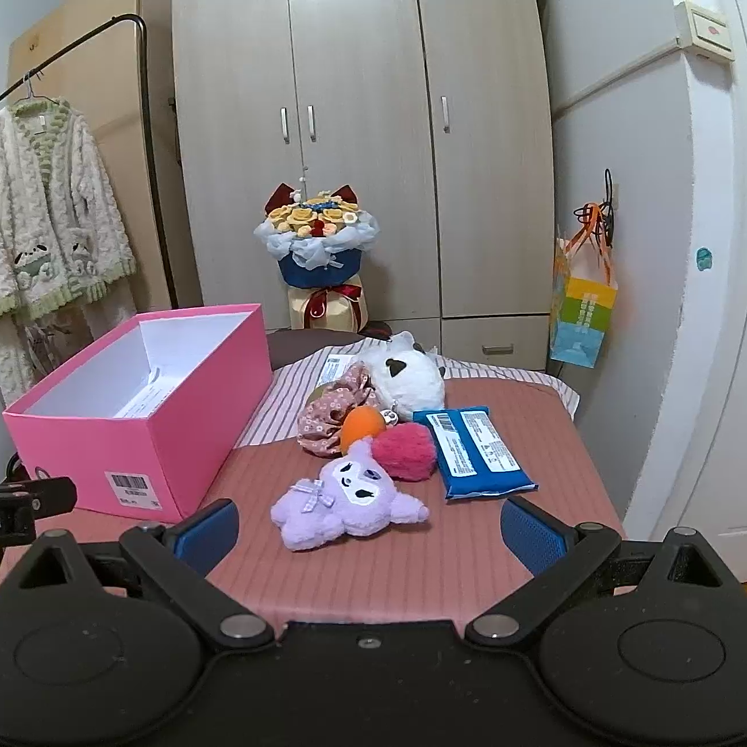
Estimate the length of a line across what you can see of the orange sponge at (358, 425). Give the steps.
Actual size ≈ 4.5 cm
Edges: (339, 437), (380, 413)
Apparent size = √((380 - 339)² + (437 - 413)²) = 48 px
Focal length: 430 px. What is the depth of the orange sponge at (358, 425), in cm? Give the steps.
Distance = focal length · actual size / apparent size = 430 · 4.5 / 48 = 40.3 cm
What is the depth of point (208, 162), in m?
1.002
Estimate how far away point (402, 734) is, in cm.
3.8
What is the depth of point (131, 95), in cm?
95.1
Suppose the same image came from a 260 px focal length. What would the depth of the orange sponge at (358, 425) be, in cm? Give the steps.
Distance = focal length · actual size / apparent size = 260 · 4.5 / 48 = 24.4 cm
